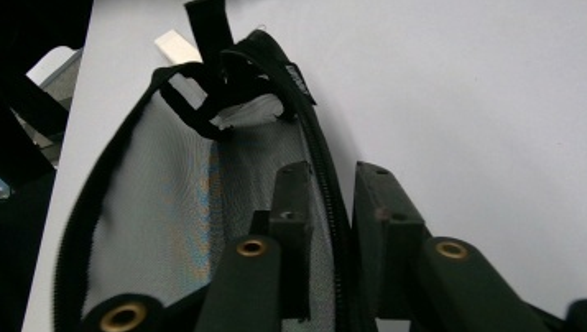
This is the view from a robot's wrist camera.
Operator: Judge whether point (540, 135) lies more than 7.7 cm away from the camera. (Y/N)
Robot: Y
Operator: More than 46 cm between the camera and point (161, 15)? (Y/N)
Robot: N
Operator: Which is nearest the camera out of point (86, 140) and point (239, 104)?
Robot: point (239, 104)
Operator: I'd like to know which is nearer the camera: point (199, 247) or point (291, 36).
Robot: point (199, 247)
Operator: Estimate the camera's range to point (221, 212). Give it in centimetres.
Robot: 19.3
